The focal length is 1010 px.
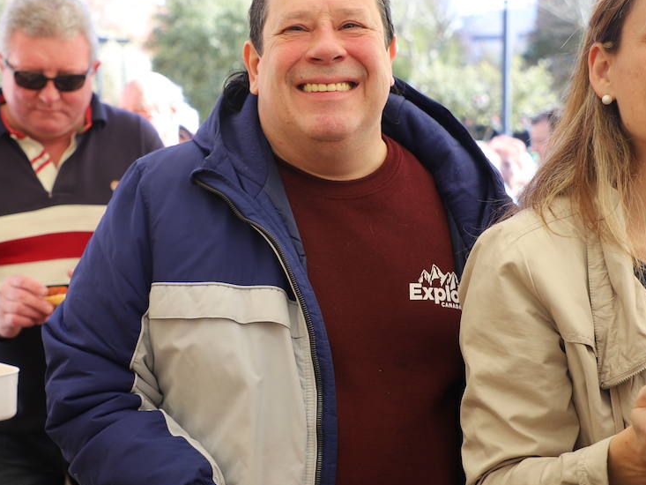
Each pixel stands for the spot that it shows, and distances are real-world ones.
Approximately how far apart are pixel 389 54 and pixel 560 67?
98.0ft

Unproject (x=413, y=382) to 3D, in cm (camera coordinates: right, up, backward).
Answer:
(20, -31, -223)

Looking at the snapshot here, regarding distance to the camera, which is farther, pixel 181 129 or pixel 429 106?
pixel 181 129

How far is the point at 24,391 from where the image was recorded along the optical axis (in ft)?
11.1

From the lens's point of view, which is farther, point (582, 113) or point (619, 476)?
point (582, 113)

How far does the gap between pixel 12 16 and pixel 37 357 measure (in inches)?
50.1

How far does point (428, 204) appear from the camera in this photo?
8.07ft

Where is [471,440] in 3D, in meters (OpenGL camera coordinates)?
(0.27, -0.37, -1.89)

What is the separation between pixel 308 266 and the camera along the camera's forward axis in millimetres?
2257

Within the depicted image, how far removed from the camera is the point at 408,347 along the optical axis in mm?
2242

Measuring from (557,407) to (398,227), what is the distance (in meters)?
0.68

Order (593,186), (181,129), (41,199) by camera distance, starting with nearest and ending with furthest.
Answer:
(593,186)
(41,199)
(181,129)

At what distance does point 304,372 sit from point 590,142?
73 centimetres

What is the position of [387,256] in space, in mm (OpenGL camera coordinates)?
(145, -32, -2319)

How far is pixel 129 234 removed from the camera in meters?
2.22

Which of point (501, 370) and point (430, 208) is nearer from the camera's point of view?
point (501, 370)

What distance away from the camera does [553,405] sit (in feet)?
5.97

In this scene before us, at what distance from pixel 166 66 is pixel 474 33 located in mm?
13388

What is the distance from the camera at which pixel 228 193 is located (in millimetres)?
2174

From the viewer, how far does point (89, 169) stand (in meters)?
3.62

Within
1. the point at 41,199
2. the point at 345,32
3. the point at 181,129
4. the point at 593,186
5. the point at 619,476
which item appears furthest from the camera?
the point at 181,129

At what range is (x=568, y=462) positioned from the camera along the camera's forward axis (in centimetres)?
170

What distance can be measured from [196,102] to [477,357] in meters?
27.7
